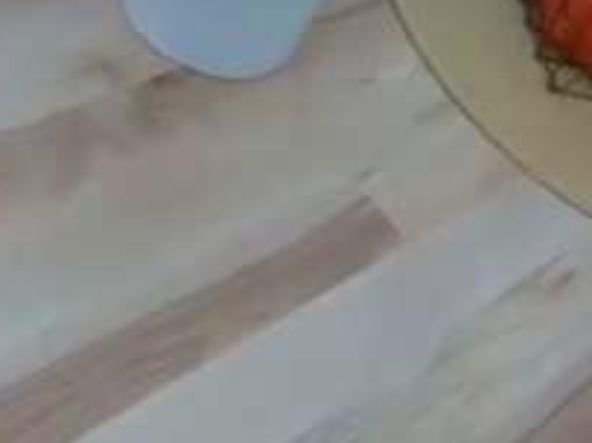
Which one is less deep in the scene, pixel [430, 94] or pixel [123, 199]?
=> pixel [123, 199]
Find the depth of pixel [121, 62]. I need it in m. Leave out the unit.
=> 0.444
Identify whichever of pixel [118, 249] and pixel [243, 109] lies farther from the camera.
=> pixel [243, 109]
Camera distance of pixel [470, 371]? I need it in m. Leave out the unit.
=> 0.415
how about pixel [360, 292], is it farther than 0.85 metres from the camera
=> no
